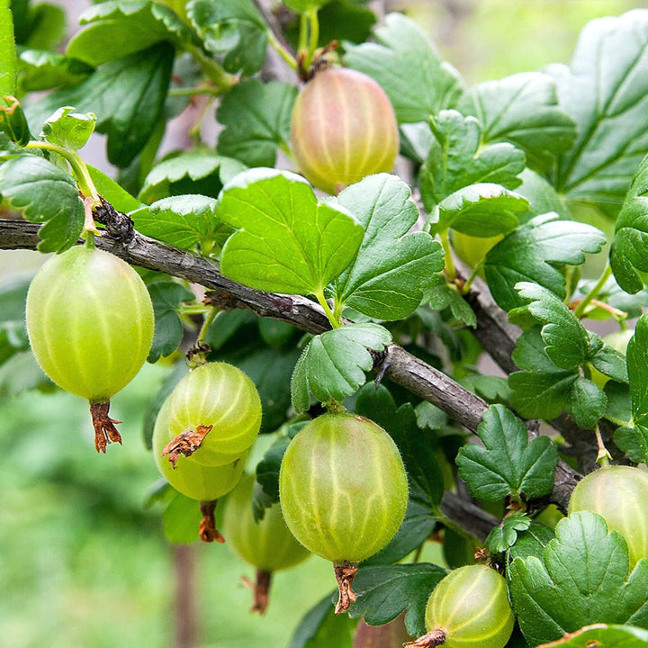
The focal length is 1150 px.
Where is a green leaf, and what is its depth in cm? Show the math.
Location: (386, 251)
Edges: (382, 174), (390, 318)
Size in the image = sqrt((390 - 382)^2 + (318 - 174)^2) = 144 px
Real size ≈ 1.9 cm
Distance from the camera = focal length * real size / size in the image = 1150 * 1.9 / 144 = 15.2 cm
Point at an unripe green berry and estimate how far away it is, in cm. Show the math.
Location: (343, 129)
Edges: (338, 192), (346, 68)
Size in the image = sqrt((346 - 338)^2 + (192 - 68)^2) = 124 px
Real size ≈ 2.1 cm
Distance from the camera = focal length * real size / size in the image = 1150 * 2.1 / 124 = 19.5 cm
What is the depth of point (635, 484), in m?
0.151
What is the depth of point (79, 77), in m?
0.220
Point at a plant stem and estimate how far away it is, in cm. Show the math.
Location: (74, 166)
Edges: (31, 140), (100, 200)
Size in the image = sqrt((100 - 31)^2 + (200 - 140)^2) = 91 px
Real size ≈ 1.2 cm
Distance from the camera = focal length * real size / size in the image = 1150 * 1.2 / 91 = 15.2 cm
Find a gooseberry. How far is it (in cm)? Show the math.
Location: (89, 328)
Edges: (78, 246), (103, 451)
Size in the image = sqrt((103 - 78)^2 + (451 - 246)^2) = 207 px
Real size ≈ 2.5 cm
Distance from the camera = focal length * real size / size in the image = 1150 * 2.5 / 207 = 13.9 cm
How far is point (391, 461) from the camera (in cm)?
15.0
